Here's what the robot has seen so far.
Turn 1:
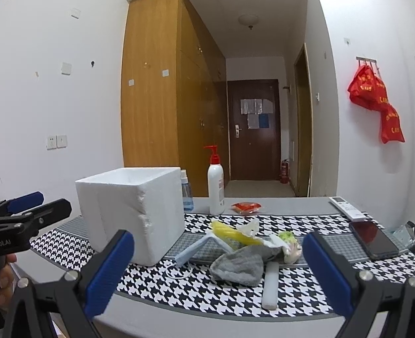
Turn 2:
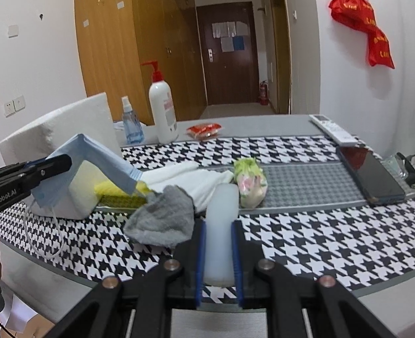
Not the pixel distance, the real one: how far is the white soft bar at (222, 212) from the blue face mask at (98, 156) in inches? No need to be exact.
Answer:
about 6 inches
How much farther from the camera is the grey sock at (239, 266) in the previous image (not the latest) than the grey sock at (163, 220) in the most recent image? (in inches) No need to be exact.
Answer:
3 inches
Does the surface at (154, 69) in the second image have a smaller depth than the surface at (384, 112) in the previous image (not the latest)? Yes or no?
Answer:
yes
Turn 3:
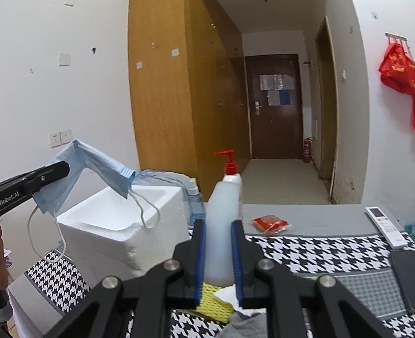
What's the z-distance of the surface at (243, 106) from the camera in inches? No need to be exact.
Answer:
about 136 inches
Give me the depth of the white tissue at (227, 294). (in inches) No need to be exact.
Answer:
about 11 inches
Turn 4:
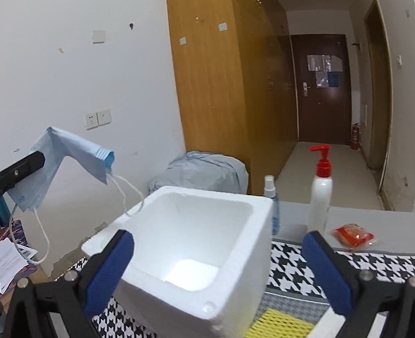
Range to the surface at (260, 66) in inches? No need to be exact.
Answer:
about 63 inches
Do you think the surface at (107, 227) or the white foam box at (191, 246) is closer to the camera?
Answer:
the surface at (107, 227)
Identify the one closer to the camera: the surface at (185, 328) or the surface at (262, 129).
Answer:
the surface at (185, 328)
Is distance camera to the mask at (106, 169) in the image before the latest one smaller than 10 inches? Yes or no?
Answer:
yes
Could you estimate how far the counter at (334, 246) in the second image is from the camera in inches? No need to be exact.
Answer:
about 7 inches
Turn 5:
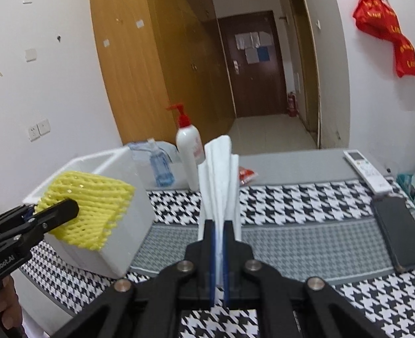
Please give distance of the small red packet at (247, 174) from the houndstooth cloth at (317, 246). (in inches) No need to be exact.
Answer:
about 9 inches
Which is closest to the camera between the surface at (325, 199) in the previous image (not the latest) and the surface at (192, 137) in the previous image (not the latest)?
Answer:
the surface at (325, 199) in the previous image (not the latest)
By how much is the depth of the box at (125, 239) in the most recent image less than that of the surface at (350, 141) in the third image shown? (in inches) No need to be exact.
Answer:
43 inches
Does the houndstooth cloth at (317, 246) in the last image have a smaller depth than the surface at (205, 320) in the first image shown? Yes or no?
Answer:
no
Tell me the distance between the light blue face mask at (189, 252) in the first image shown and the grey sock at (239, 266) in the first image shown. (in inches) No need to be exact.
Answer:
about 4 inches
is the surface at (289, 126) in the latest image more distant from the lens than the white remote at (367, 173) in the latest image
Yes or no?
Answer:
yes
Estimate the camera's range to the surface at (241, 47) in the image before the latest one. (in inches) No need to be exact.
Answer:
about 49 inches
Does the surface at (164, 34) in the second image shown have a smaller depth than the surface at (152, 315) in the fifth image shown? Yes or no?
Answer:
no
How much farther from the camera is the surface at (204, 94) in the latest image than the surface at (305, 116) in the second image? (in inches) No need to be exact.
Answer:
68 inches
